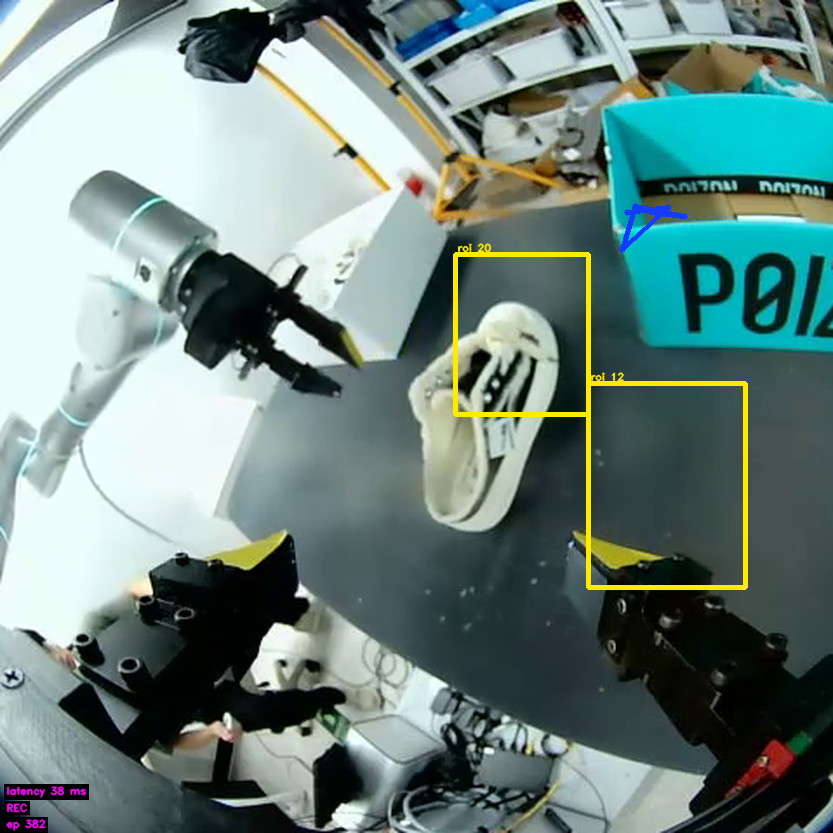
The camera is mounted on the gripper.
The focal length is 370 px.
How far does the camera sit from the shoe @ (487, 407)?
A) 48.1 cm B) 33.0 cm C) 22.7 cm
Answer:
B)
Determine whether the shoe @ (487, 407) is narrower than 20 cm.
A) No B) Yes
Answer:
B)
